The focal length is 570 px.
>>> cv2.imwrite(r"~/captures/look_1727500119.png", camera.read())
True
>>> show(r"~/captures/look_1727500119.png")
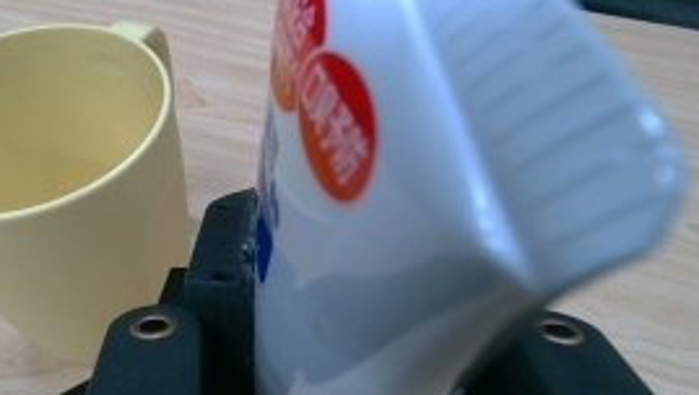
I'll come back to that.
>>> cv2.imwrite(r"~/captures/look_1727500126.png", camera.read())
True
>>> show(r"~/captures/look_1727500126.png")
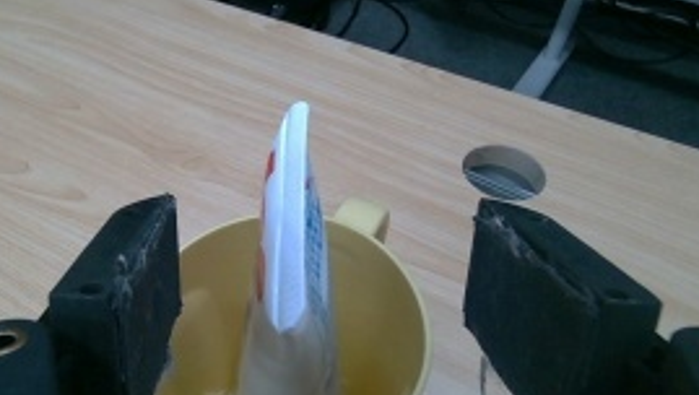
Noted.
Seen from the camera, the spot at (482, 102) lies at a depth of 16.2 inches.
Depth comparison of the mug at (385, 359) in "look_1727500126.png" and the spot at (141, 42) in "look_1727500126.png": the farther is the spot at (141, 42) in "look_1727500126.png".
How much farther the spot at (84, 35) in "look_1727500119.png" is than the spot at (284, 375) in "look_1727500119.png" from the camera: 4.3 inches.
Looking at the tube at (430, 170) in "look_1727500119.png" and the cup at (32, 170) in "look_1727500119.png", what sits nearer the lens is the tube.
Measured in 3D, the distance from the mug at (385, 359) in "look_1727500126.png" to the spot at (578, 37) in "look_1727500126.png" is 68.8 inches.
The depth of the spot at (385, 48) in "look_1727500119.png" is 2.1 inches.
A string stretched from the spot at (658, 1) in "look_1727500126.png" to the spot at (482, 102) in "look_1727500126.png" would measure 66.7 inches.
